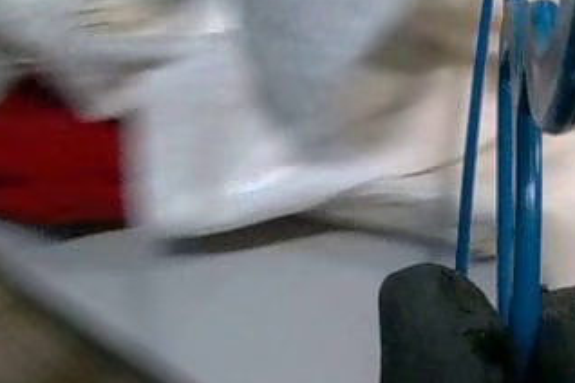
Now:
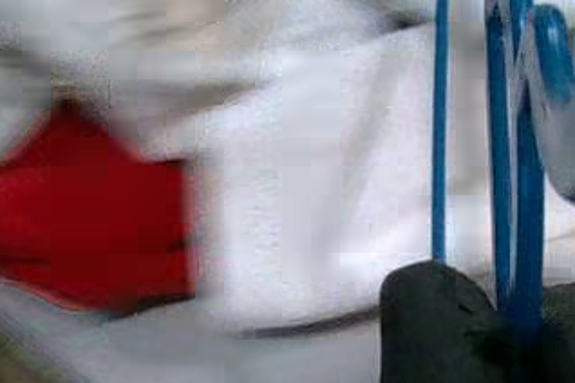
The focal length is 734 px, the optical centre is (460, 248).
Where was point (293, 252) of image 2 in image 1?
[205, 171]
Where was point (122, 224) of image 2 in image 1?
[72, 160]
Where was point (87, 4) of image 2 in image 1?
[51, 1]
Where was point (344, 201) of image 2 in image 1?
[243, 137]
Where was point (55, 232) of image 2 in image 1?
[20, 161]
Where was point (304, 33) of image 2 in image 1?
[218, 23]
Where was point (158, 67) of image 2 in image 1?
[106, 46]
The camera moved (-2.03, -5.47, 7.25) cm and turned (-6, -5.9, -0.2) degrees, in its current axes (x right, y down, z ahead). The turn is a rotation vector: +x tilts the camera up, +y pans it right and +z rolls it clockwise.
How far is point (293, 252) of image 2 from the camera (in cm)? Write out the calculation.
Same point in image 1: (205, 171)
Lens distortion: small
Corrected for the turn = (205, 171) rotated by (6, 5.9, 0.2) degrees = (284, 95)
Disparity in y = 95 - 252 = -157 px
Pixels from centre = 95 - 248 = -153 px
Depth = (focal length * move down - pixels from centre * move ahead) / disparity = (734 * (-5.47) - (-153) * 7.25) / (-157) = (-4014.98 - (-1109.25)) / (-157) = -2905.73 / (-157) = 18.5 cm
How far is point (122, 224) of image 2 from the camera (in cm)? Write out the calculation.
Same point in image 1: (72, 160)
Lens distortion: small
Corrected for the turn = (72, 160) rotated by (6, 5.9, 0.2) degrees = (159, 86)
Disparity in y = 86 - 224 = -138 px
Pixels from centre = 86 - 248 = -162 px
Depth = (focal length * move down - pixels from centre * move ahead) / disparity = (734 * (-5.47) - (-162) * 7.25) / (-138) = (-4014.98 - (-1174.5)) / (-138) = -2840.48 / (-138) = 20.6 cm
